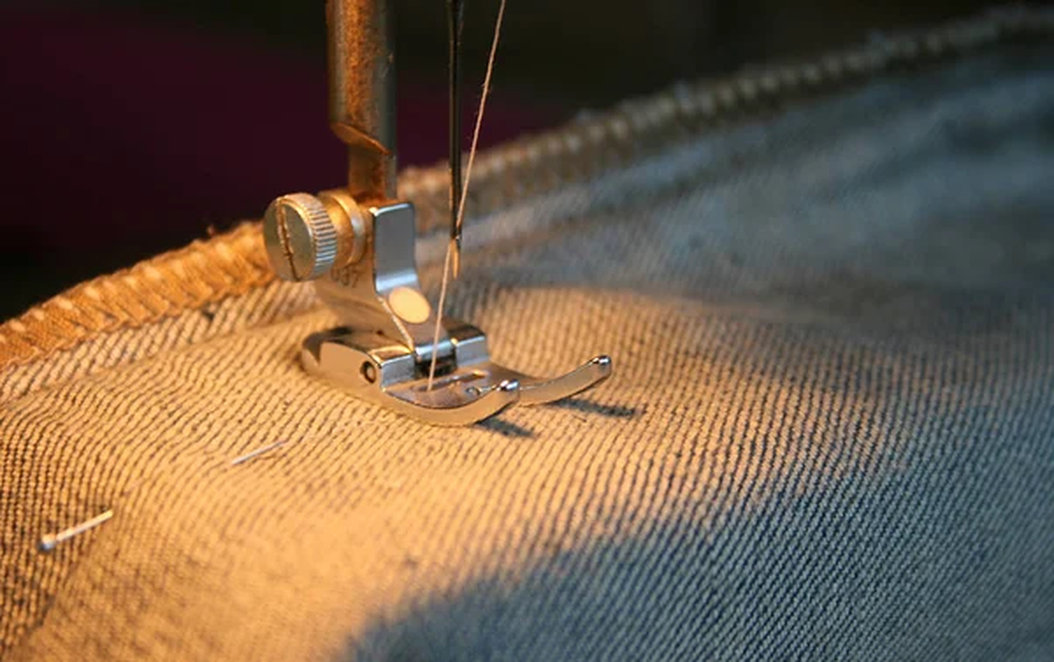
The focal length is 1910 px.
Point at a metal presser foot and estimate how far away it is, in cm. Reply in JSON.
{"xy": [394, 316], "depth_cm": 19.8}
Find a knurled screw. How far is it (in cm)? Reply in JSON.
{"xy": [299, 237], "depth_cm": 19.4}
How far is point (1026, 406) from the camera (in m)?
0.211
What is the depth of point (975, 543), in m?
0.201
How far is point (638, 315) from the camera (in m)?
0.227
